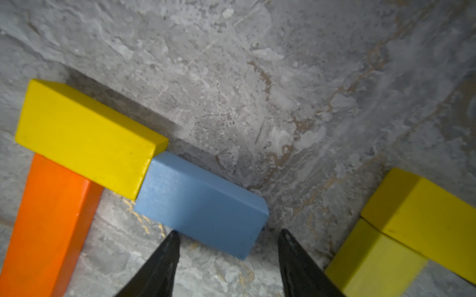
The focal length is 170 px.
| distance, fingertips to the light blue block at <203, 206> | 3 cm. |
